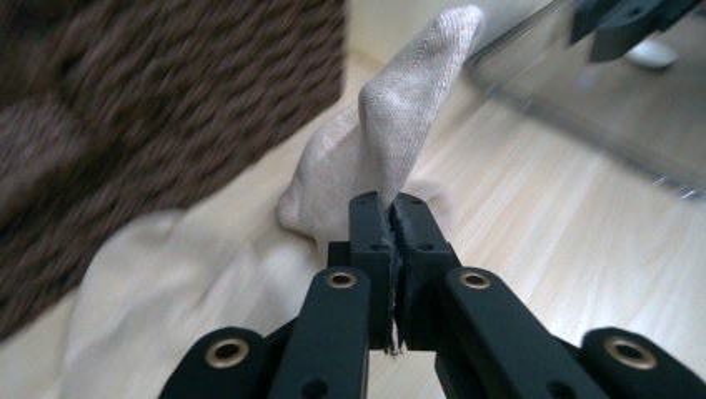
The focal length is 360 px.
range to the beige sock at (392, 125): 10 centimeters
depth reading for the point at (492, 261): 18 centimeters
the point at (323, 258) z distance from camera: 16 centimeters
